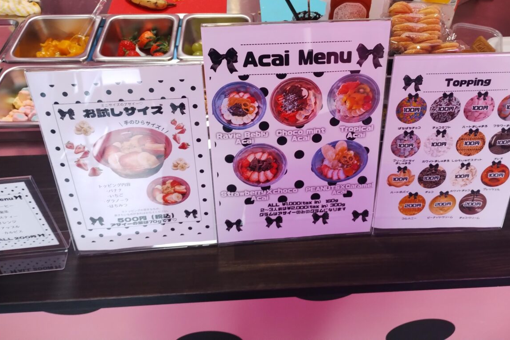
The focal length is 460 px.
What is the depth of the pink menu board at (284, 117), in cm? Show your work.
Edges: (295, 22), (295, 238)
True size ≈ 26.5 cm
Size in the image = 238 - 22 = 216 px
Distance = focal length * true size / size in the image = 460 * 26.5 / 216 = 56.4 cm
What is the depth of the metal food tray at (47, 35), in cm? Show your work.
Edges: (4, 60), (99, 17)
True size ≈ 22.4 cm
Size in the image = sqrt((99 - 4)^2 + (60 - 17)^2) = 104 px
Distance = focal length * true size / size in the image = 460 * 22.4 / 104 = 99.1 cm
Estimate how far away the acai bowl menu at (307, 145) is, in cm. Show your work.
Edges: (294, 22), (294, 237)
True size ≈ 26.5 cm
Size in the image = 237 - 22 = 215 px
Distance = focal length * true size / size in the image = 460 * 26.5 / 215 = 56.7 cm
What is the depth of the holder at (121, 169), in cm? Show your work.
Edges: (26, 73), (216, 241)
True size ≈ 30.3 cm
Size in the image = sqrt((216 - 26)^2 + (241 - 73)^2) = 254 px
Distance = focal length * true size / size in the image = 460 * 30.3 / 254 = 54.9 cm
